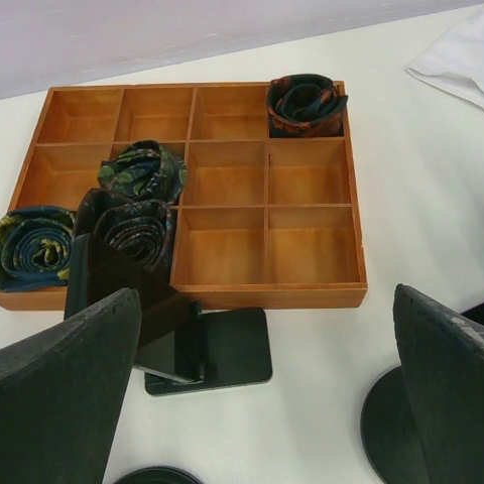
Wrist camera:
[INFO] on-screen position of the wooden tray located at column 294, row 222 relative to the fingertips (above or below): above
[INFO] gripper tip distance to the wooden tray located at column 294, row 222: 30 cm
